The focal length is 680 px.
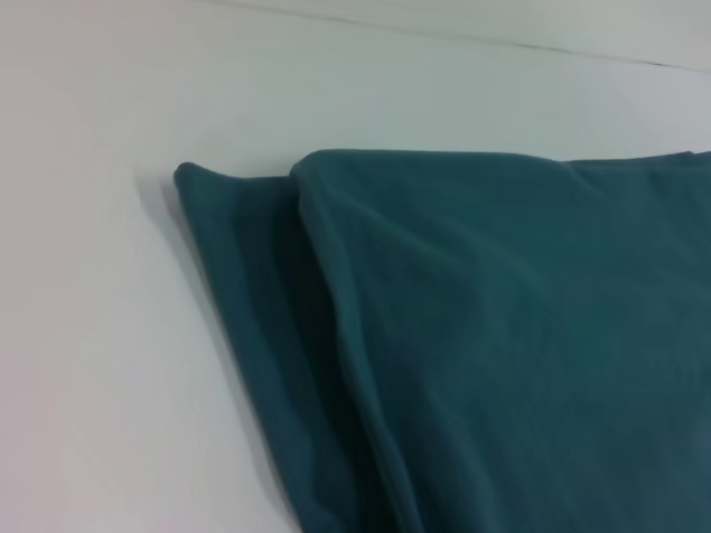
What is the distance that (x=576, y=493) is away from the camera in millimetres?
253

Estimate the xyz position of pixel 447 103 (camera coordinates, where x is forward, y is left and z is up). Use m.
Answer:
(0.395, -0.053, 0.094)

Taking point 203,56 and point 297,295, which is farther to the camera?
point 203,56

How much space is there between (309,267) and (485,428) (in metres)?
0.090

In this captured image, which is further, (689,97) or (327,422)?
(689,97)

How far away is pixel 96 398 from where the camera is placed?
212 mm

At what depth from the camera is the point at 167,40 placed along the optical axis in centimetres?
33.0

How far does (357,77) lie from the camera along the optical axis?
37.5 cm

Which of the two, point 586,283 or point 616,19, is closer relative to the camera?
point 586,283

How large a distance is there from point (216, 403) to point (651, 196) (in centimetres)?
29.4

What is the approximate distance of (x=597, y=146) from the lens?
0.434 meters

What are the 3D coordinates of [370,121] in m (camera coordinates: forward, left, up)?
(0.355, -0.008, 0.075)

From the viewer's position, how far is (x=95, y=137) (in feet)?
0.904

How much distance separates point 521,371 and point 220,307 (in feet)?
0.407

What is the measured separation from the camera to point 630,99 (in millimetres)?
495

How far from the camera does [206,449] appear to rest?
8.47 inches

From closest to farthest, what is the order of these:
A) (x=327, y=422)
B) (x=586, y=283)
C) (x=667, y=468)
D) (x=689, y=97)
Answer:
1. (x=327, y=422)
2. (x=667, y=468)
3. (x=586, y=283)
4. (x=689, y=97)

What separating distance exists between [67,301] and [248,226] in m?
0.073

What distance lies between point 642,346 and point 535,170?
0.341ft

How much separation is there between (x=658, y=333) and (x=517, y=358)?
89mm

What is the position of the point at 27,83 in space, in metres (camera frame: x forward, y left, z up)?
(0.279, 0.133, 0.074)

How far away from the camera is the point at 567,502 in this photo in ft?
0.817

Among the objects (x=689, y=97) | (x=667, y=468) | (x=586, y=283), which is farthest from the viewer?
(x=689, y=97)
